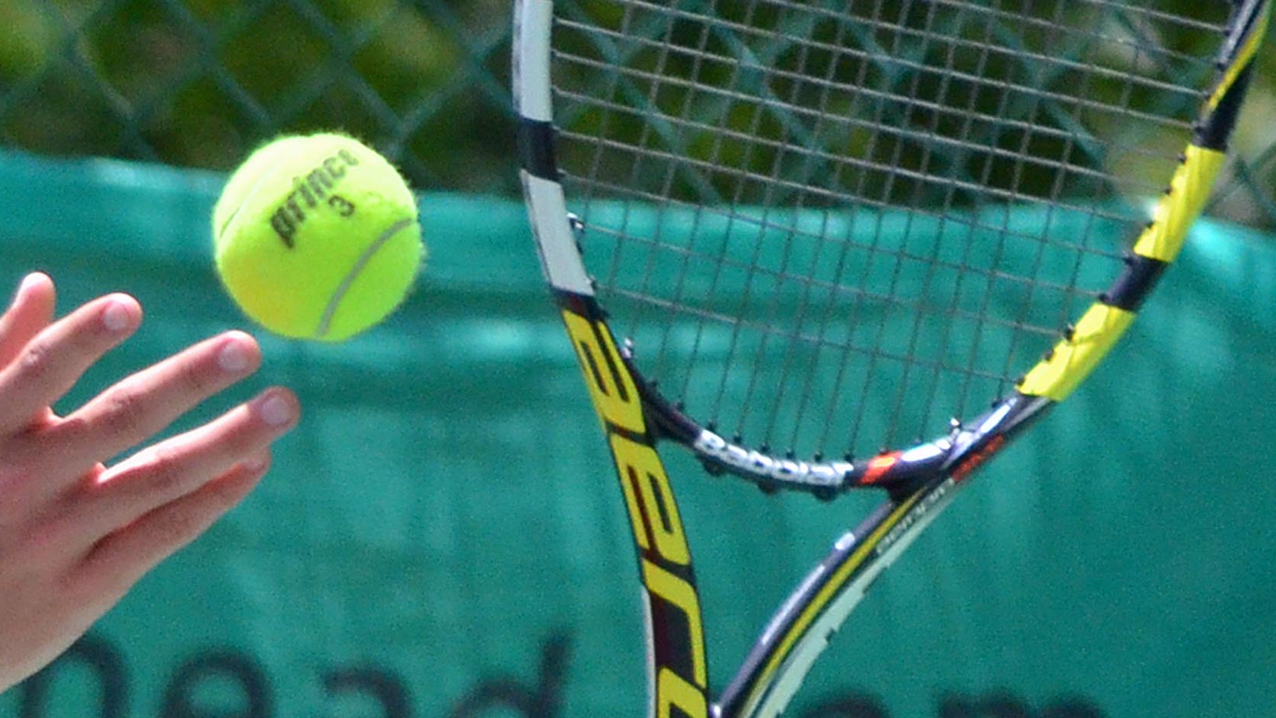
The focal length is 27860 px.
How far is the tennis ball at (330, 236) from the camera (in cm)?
887.8
